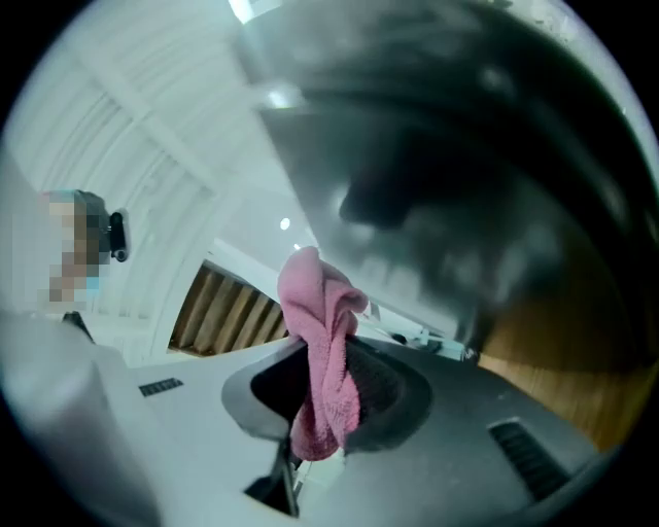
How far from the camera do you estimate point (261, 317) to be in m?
2.231

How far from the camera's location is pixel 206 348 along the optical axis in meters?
1.694

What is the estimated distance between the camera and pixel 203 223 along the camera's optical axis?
49.44 inches

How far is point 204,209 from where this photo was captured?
1224mm

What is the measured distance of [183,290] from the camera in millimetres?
1283

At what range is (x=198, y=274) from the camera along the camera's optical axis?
148.2cm

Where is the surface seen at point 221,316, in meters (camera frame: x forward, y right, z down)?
(1.818, -1.425, 0.756)

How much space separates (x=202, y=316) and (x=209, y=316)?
3.77 inches

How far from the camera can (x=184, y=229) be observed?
3.925ft

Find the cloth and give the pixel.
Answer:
(321, 361)

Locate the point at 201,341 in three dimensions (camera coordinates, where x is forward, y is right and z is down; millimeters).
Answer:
(1636, -1706, 1093)

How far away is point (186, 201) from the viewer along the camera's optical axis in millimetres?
1189
